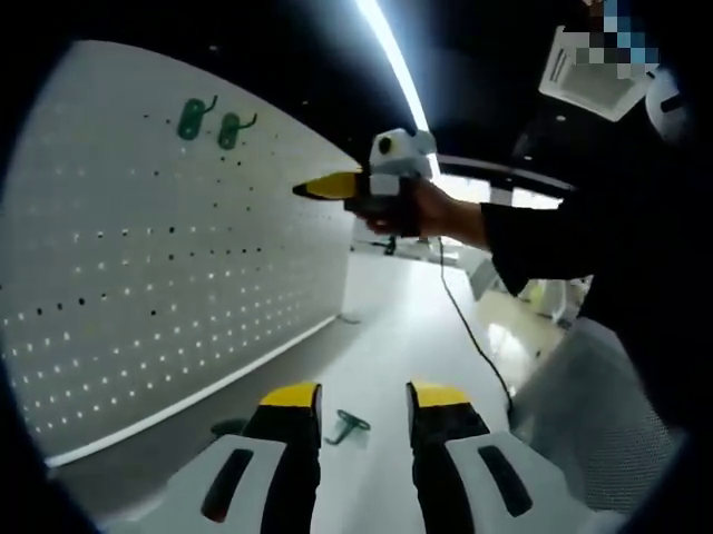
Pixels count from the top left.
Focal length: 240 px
**Question:** Depth to the perforated mounting plate @ (167, 267), please.
**Answer:** 170 millimetres

**Question:** Distance of pixel (441, 162) from camera < 2600 millimetres?
**Answer:** No

**Question:** Would you say pixel (222, 433) or the green hook @ (349, 426) is farther from the camera?
**Answer:** The green hook @ (349, 426)

